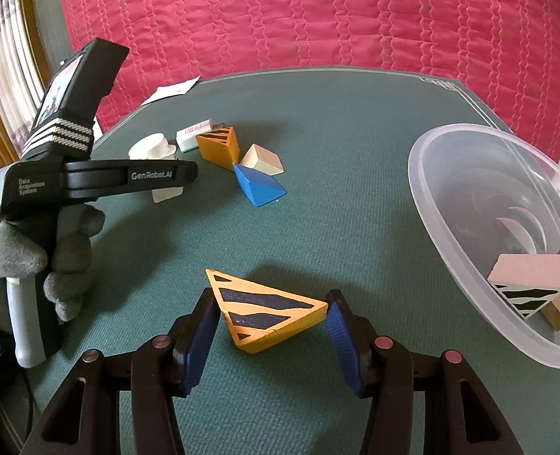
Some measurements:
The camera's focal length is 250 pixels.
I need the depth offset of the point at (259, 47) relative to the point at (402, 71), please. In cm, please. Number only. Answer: 6.9
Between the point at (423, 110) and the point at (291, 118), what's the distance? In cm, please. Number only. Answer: 18.6
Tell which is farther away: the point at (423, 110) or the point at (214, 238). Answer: point at (423, 110)
